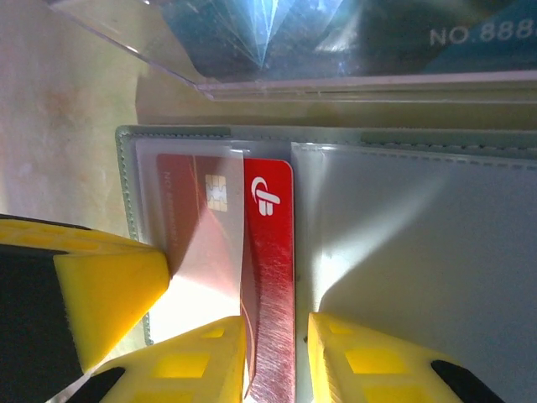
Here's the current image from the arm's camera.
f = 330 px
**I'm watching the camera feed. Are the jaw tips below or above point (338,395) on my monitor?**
Above.

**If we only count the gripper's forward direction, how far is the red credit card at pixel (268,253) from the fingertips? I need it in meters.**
0.009 m.

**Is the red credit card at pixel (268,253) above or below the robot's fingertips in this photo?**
Above.

